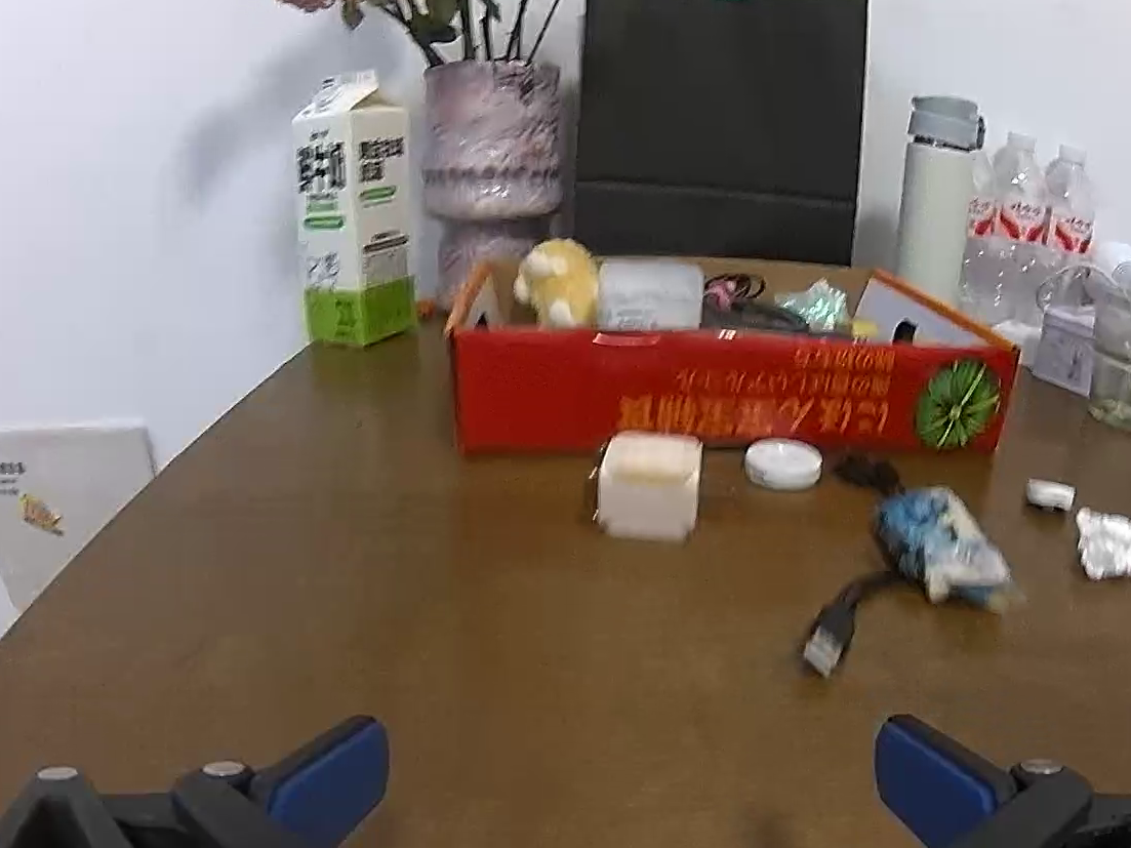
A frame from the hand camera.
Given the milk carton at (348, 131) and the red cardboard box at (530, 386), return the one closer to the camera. the red cardboard box
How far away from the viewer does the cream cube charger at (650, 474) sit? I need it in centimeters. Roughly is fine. approx. 33 cm
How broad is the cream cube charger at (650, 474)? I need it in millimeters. approx. 44 mm
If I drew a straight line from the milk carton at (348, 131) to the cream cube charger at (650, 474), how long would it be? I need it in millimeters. approx. 402 mm
